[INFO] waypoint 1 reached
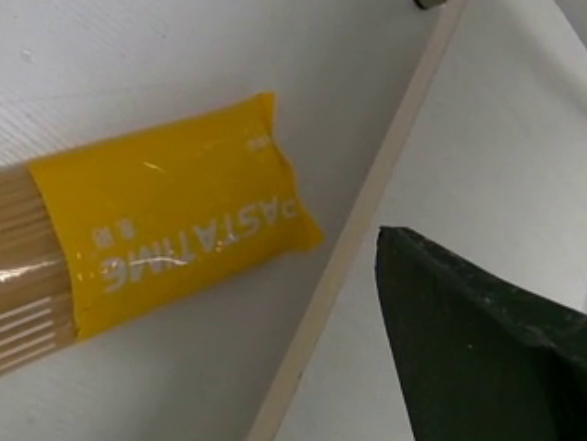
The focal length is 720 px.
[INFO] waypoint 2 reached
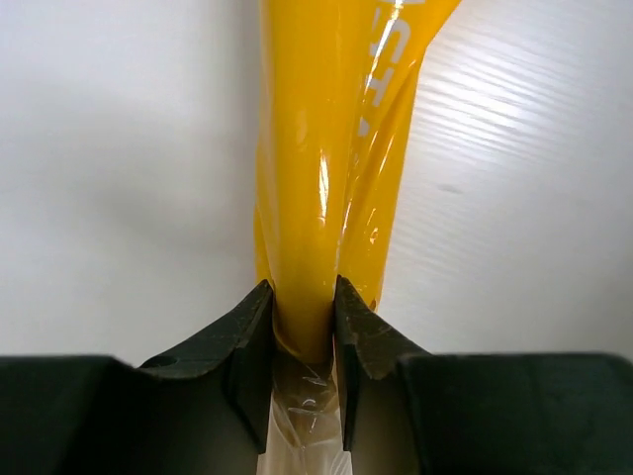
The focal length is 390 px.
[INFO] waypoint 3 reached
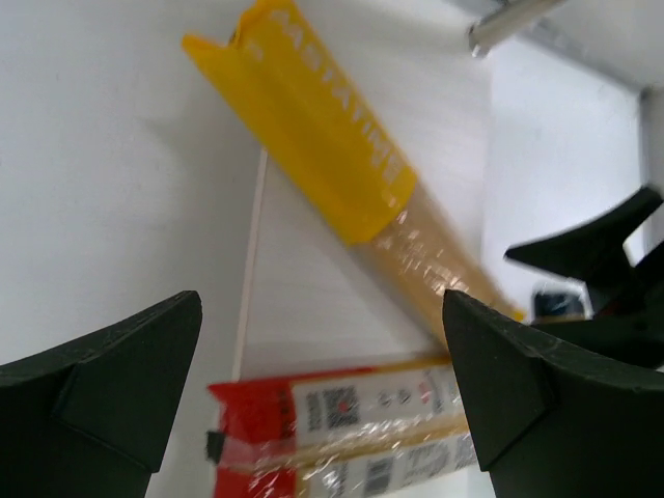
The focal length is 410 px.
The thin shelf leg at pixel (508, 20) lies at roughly 32.3 centimeters from the camera.
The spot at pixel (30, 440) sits 6.8 centimeters from the camera.
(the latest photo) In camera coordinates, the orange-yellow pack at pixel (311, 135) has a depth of 24.7 centimeters.
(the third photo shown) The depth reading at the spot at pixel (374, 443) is 25.3 centimeters.
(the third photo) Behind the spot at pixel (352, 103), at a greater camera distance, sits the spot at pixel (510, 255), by 11.1 centimeters.
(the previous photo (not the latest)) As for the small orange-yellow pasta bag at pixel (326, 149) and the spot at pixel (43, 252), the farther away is the spot at pixel (43, 252).
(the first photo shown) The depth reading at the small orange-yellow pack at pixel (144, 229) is 32.7 centimeters.
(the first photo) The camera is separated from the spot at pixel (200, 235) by 34.9 centimeters.
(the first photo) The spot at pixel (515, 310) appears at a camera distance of 10.3 centimeters.
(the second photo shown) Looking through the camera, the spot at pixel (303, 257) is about 11.4 centimeters away.
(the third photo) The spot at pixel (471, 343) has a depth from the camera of 12.1 centimeters.
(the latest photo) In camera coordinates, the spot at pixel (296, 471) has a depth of 22.7 centimeters.
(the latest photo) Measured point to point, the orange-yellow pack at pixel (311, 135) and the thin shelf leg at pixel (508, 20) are 20.7 centimeters apart.
